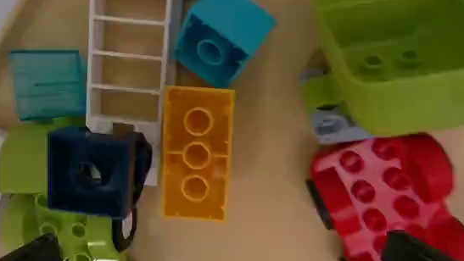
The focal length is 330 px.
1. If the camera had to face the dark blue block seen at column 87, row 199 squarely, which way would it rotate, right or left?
left
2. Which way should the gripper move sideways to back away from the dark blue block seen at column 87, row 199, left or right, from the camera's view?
right
